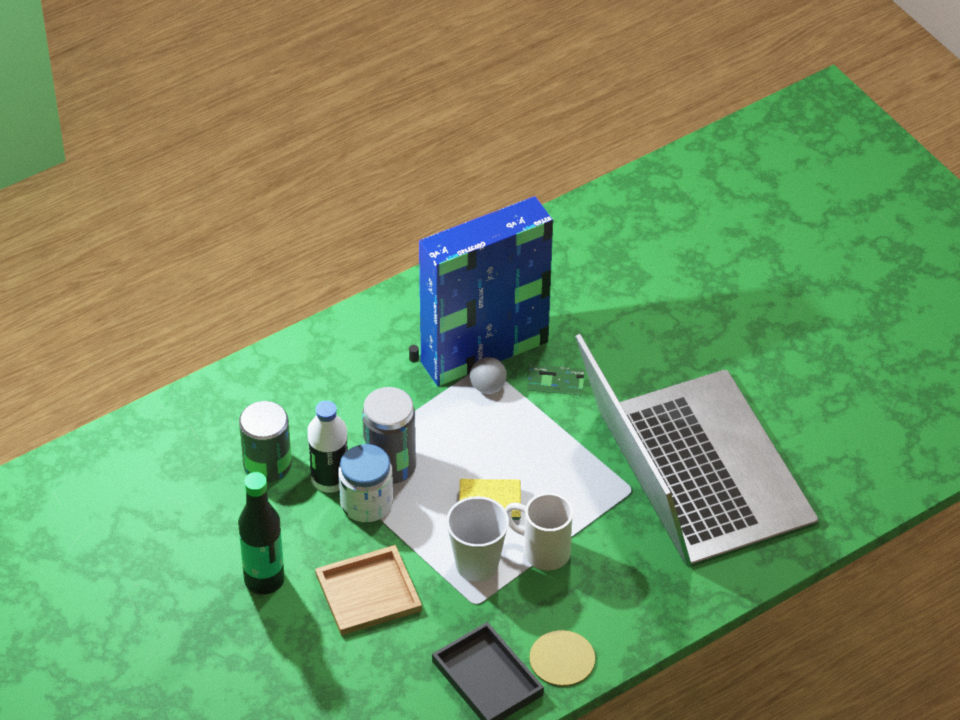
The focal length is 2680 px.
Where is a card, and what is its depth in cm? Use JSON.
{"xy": [556, 379], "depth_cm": 417.9}
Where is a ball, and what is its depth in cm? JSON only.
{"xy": [488, 375], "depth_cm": 411.5}
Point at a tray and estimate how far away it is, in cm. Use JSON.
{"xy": [368, 590], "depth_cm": 391.0}
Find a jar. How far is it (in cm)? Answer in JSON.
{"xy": [366, 483], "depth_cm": 391.9}
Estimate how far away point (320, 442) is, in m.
3.94
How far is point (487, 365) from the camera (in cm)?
411.9
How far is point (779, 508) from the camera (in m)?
4.00
